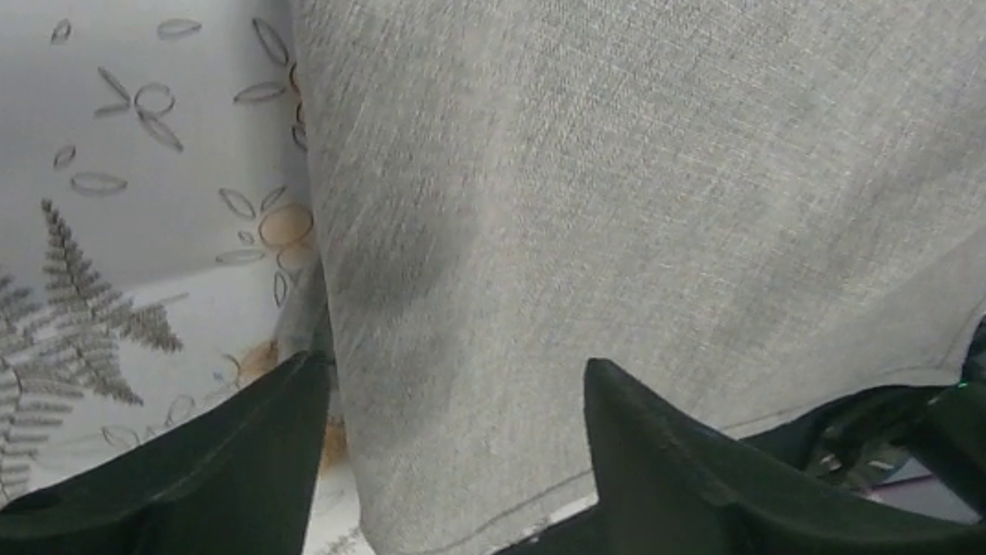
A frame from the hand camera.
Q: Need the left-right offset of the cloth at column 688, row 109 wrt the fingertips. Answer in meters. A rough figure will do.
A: right 0.07
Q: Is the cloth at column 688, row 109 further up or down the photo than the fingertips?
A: up
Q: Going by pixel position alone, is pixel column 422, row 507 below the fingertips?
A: yes
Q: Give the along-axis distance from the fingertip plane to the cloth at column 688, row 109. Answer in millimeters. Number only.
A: 86
